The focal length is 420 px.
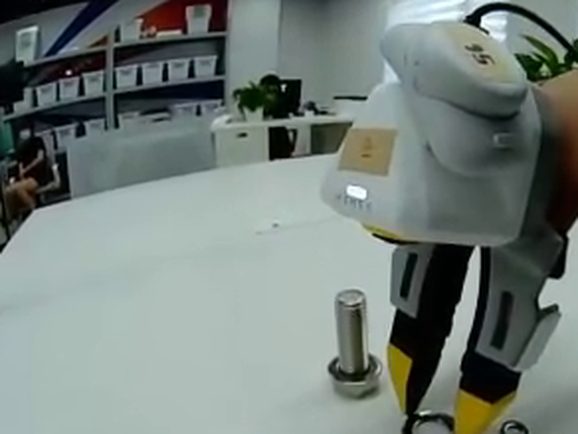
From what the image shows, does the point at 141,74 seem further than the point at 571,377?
Yes

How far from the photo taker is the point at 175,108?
17.011 feet

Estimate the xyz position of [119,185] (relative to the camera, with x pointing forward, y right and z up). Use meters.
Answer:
(1.131, -0.491, 0.101)

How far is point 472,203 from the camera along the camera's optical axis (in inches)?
4.75

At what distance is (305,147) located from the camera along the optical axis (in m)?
4.058

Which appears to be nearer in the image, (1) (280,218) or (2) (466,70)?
(2) (466,70)

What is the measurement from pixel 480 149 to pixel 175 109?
549.5cm

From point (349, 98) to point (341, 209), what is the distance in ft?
13.443

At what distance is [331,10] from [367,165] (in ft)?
20.333

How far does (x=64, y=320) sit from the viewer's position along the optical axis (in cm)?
39.6

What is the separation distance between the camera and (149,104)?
16.559 ft

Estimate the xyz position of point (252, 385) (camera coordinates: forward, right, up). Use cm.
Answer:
(27.5, -3.0, -11.4)

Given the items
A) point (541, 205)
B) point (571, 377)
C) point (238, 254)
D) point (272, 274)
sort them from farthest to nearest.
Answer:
1. point (238, 254)
2. point (272, 274)
3. point (571, 377)
4. point (541, 205)

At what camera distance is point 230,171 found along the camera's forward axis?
3.674 ft

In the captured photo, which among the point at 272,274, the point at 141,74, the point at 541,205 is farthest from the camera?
the point at 141,74

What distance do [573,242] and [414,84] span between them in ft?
1.672

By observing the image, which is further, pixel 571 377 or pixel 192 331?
pixel 192 331

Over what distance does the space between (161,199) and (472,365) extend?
0.815m

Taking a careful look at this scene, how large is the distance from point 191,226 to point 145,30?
206.74 inches

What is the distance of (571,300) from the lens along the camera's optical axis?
33.0cm

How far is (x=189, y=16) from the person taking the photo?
5.081 meters

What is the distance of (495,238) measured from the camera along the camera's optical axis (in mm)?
129

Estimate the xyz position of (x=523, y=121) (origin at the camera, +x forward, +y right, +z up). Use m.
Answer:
(0.111, 0.069, 0.031)
